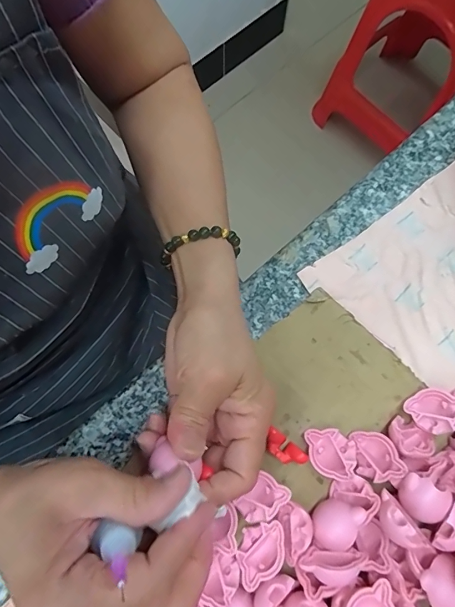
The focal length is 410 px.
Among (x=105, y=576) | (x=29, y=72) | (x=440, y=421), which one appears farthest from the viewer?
(x=440, y=421)

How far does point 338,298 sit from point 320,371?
56 millimetres

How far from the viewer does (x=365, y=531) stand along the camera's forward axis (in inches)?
9.77

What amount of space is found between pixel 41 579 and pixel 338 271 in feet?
0.830

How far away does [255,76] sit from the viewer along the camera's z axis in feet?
4.493

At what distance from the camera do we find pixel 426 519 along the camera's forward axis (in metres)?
0.233

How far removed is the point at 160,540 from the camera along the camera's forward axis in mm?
183

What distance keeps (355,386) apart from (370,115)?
1.083 meters

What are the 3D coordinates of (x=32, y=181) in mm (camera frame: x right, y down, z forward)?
(-105, -66, 219)

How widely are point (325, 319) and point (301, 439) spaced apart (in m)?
0.086

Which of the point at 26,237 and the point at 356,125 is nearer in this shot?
the point at 26,237

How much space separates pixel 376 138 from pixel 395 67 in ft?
1.496

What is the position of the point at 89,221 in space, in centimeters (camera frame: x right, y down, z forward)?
(-8.8, -5.2, 25.9)

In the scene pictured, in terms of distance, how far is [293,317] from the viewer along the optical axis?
297mm

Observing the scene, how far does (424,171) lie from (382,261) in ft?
0.311

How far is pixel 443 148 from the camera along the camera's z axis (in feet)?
1.132

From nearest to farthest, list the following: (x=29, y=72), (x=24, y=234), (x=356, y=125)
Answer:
(x=29, y=72) < (x=24, y=234) < (x=356, y=125)

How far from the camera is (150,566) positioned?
0.176 m

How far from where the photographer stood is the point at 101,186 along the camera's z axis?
0.851 feet

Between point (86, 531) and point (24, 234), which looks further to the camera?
point (24, 234)

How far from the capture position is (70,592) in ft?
0.539

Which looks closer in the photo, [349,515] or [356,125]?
[349,515]

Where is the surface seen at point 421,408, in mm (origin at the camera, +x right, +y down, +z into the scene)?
(128, 69, 267)
